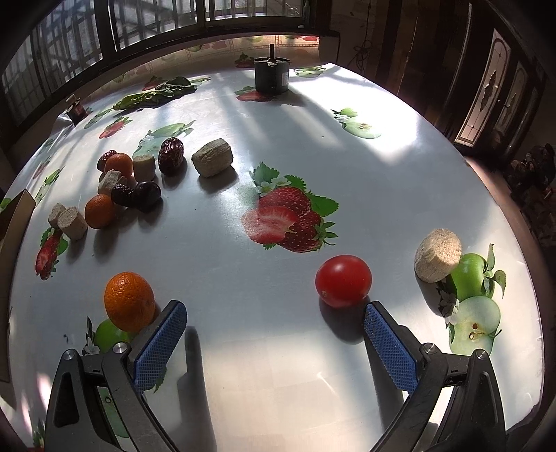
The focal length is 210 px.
Prompt: Quick one: depth of the spot at pixel (190,332)? Use a full sentence.
Response: The spot at pixel (190,332) appears at a camera distance of 110 millimetres.

Prompt: The spot at pixel (342,280) closer than the spot at pixel (341,180)?
Response: yes

Prompt: Can you measure the spot at pixel (143,162) to the spot at pixel (318,227)? Use a full sentence.
Response: The vector from the spot at pixel (143,162) to the spot at pixel (318,227) has a length of 166 millimetres.

Prompt: What is the depth value of the spot at pixel (142,156)? Use a full sentence.
Response: The spot at pixel (142,156) lies at roughly 168 millimetres from the camera.

Prompt: Say the depth of the spot at pixel (143,162). Use a full sentence.
Response: Measured from the camera, the spot at pixel (143,162) is 161 millimetres away.

Prompt: what depth is the spot at pixel (318,227) at
Use a full sentence.
Response: From the viewpoint of this photo, the spot at pixel (318,227) is 148 millimetres away.

Prompt: Camera-to-spot at pixel (328,255) range? Use a full sentence.
Response: Relative to the camera, the spot at pixel (328,255) sits at a depth of 137 millimetres.

